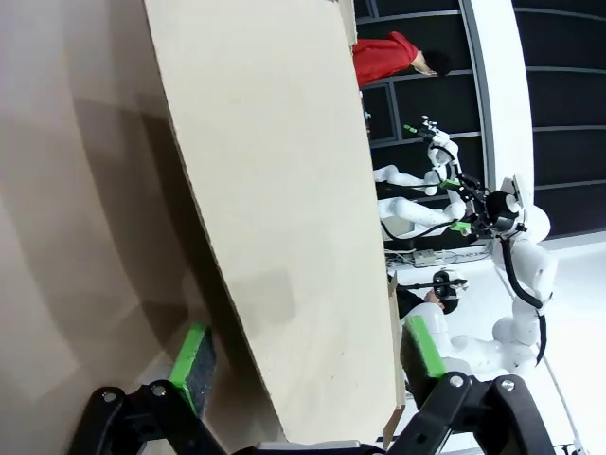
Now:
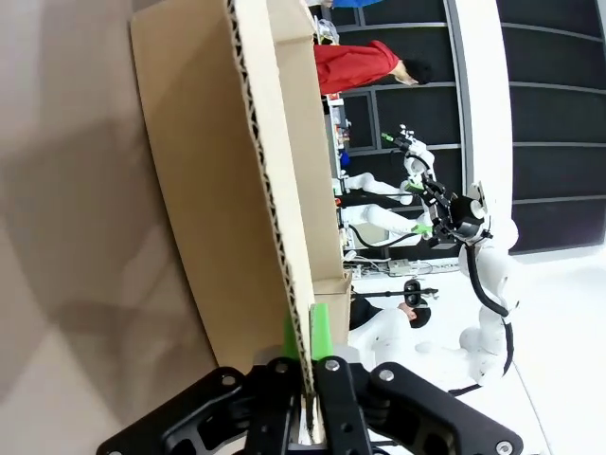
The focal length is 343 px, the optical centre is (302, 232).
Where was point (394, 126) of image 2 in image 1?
[415, 116]
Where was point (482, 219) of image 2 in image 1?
[517, 213]
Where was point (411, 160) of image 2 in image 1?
[435, 151]
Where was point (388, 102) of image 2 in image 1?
[404, 91]
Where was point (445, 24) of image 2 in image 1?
[459, 11]
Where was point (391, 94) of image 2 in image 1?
[408, 83]
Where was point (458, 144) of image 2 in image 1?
[478, 132]
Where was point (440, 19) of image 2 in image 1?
[453, 7]
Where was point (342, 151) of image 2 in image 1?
hidden
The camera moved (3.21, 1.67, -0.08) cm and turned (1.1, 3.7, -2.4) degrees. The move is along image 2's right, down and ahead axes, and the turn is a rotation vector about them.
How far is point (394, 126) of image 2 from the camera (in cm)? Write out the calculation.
Match in image 1: (415, 116)
Lens distortion: too large to triangulate
Depth ≈ 442.9 cm
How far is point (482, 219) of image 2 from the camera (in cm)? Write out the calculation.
Match in image 1: (517, 213)
Lens distortion: too large to triangulate
Depth ≈ 64.6 cm
